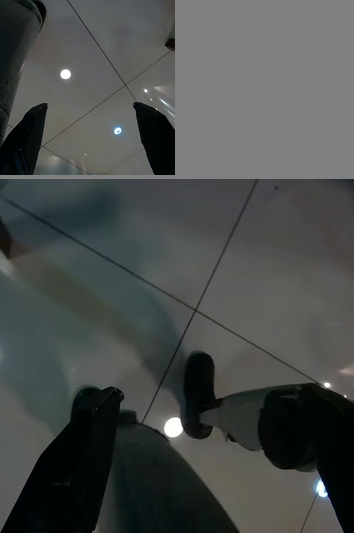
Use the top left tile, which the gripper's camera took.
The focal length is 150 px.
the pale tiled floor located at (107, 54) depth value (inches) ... 24.9
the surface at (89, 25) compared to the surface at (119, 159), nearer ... surface at (89, 25)
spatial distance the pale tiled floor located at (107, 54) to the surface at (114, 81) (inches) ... 5.4
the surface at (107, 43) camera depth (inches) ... 24.1
